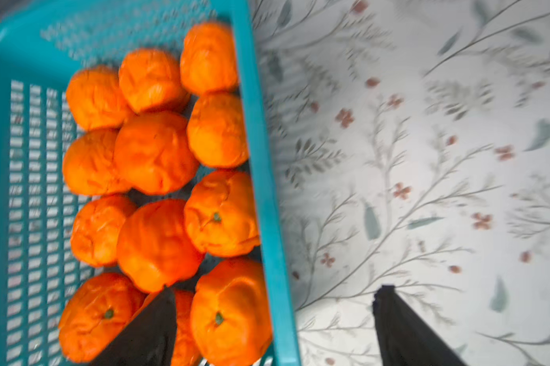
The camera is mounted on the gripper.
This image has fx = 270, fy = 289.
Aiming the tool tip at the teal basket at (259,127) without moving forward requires 1.5 centimetres left and 2.6 centimetres up.
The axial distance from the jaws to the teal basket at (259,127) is 9.6 centimetres.
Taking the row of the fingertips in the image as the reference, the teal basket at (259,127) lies above it.
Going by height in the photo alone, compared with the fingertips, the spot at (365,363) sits lower.
